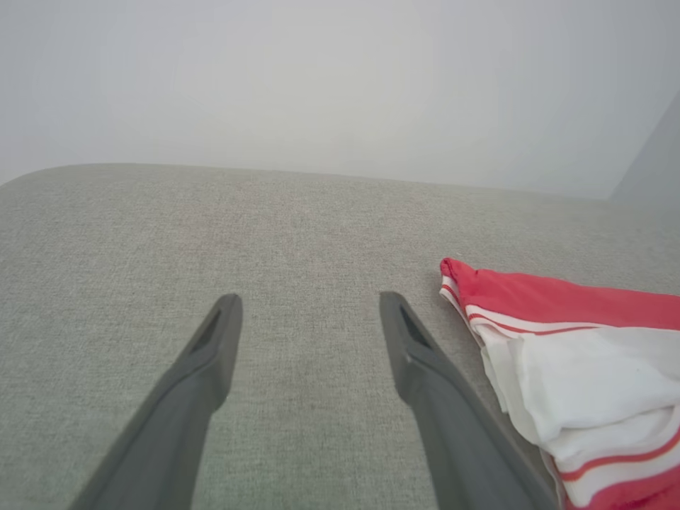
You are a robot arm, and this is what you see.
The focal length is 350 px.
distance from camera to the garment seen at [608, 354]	7.4 inches
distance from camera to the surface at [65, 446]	5.7 inches
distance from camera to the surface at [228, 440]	6.2 inches
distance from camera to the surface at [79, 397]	6.4 inches
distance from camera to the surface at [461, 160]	25.6 inches
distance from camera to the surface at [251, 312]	8.5 inches
